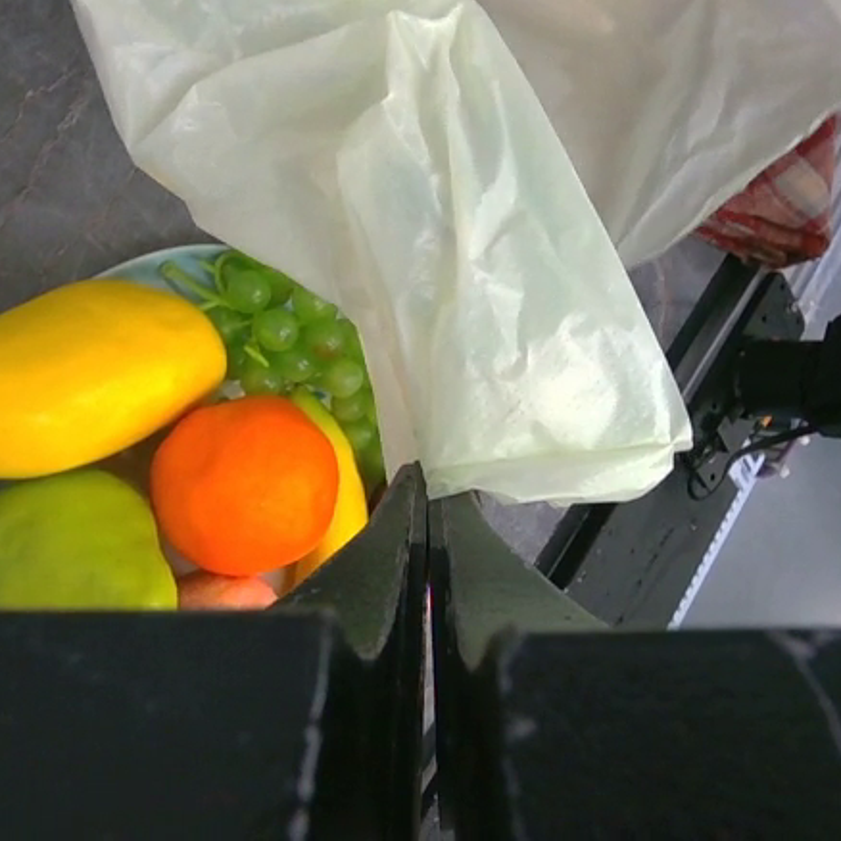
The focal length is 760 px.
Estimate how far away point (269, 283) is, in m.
0.327
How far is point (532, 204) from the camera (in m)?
0.146
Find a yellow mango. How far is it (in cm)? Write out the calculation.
Pixel: (35, 390)
Endpoints: (26, 305), (87, 464)
Apparent size = √((87 - 26)² + (464 - 305)²) = 170 px
Physical size ≈ 6.1 cm
Distance from the camera = focal length × physical size / apparent size = 760 × 6.1 / 170 = 27.3 cm
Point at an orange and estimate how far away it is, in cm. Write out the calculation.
Pixel: (244, 477)
Endpoints: (155, 514), (335, 458)
Apparent size = √((335 - 155)² + (514 - 458)²) = 189 px
Physical size ≈ 7.4 cm
Distance from the camera = focal length × physical size / apparent size = 760 × 7.4 / 189 = 29.8 cm
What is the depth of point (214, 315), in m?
0.329
